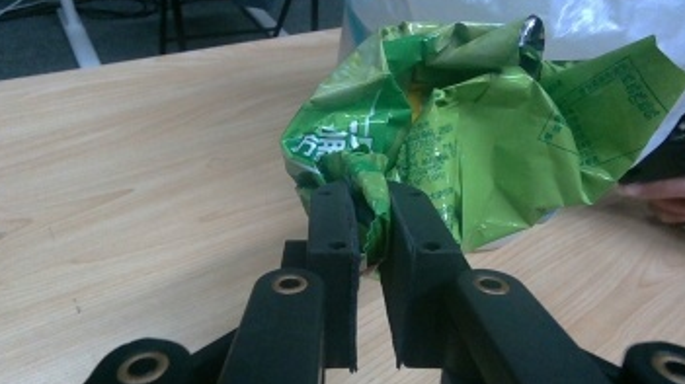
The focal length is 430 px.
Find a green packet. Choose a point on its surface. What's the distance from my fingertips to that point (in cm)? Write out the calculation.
Where the fingertips would meet: pixel (362, 233), depth ~ 11.4 cm
Green packet: pixel (445, 112), depth ~ 12.1 cm
Forward = object depth - fingertip depth = 12.1 - 11.4 = 0.7 cm
Right of the fingertips ~ 2.5 cm
Down from the fingertips ~ -3.4 cm
Straight-line distance = sqrt(forward**2 + right**2 + down**2) = sqrt(0.7**2 + 2.5**2 + (-3.4)**2) = 4.3 cm
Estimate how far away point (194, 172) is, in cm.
36.5
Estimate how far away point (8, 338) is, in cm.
25.0
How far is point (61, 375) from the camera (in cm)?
24.0
